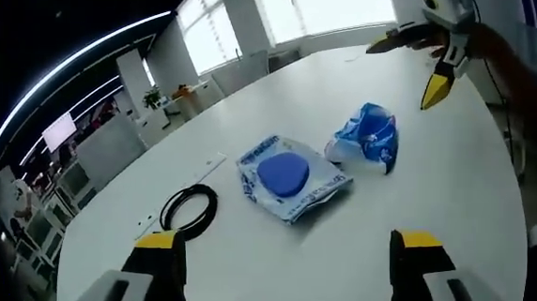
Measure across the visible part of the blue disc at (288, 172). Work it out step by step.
Real span: about 7.9 cm
Opposite edges: (264, 185), (308, 163)
Apparent span = sqrt((308 - 264)^2 + (185 - 163)^2) = 49 px
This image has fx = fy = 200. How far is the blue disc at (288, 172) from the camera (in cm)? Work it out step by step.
Distance = focal length * real span / apparent span = 200 * 7.9 / 49 = 32.2 cm
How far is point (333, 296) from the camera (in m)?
0.145
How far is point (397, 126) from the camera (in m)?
0.350
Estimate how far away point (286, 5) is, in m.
2.162
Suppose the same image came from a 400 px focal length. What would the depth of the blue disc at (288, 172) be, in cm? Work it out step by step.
Distance = focal length * real span / apparent span = 400 * 7.9 / 49 = 64.5 cm
